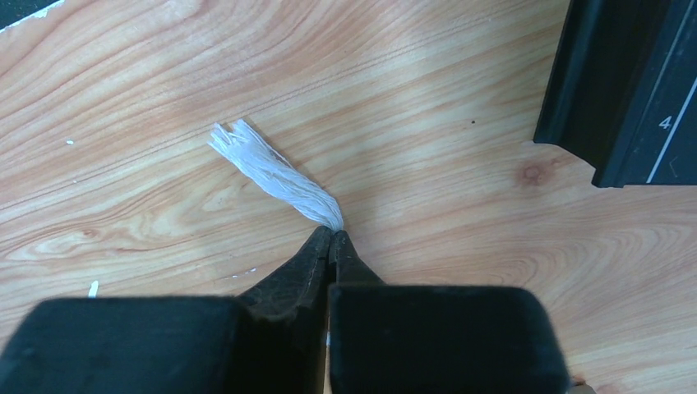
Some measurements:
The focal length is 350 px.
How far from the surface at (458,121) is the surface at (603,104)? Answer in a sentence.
I get 4.3 cm.
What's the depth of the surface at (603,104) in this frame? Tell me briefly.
10.1 cm.
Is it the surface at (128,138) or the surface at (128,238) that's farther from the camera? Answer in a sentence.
It would be the surface at (128,238).
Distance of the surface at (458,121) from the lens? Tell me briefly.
Looks like 12.8 cm.
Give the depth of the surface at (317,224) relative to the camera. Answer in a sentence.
It's about 14.8 cm away.
